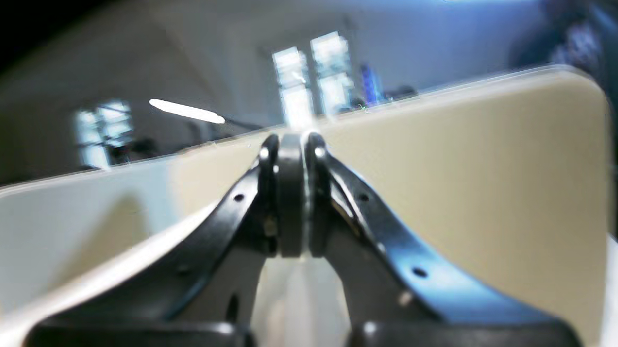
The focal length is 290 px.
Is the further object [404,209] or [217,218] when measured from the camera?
[404,209]

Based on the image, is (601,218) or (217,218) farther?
(601,218)

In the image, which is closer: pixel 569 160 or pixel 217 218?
pixel 217 218

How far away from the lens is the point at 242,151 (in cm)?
51.2

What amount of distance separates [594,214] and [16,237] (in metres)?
0.865

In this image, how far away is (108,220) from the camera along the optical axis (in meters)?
0.606

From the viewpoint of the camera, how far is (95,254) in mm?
578

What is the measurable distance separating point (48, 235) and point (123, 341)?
649 mm

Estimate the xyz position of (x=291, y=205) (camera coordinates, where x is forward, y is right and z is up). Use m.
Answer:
(0.097, -0.006, -0.011)

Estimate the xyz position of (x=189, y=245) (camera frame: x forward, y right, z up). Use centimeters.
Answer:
(6.6, -2.7, -1.6)

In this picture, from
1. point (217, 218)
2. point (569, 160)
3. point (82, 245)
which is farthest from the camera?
point (82, 245)

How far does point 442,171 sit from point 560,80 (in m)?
0.179

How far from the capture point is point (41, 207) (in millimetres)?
512

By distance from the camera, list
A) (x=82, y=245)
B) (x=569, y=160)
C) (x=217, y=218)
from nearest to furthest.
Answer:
(x=217, y=218)
(x=569, y=160)
(x=82, y=245)

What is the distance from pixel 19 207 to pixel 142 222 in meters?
0.213

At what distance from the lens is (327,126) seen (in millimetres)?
453

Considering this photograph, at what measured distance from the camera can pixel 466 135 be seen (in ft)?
1.286

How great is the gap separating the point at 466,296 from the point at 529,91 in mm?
419

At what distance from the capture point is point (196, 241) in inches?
2.67

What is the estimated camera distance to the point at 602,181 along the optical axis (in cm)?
35.9

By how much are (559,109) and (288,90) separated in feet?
8.671

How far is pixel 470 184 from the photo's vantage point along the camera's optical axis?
40.5 centimetres

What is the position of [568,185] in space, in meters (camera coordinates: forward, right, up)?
(0.370, 0.344, -0.016)
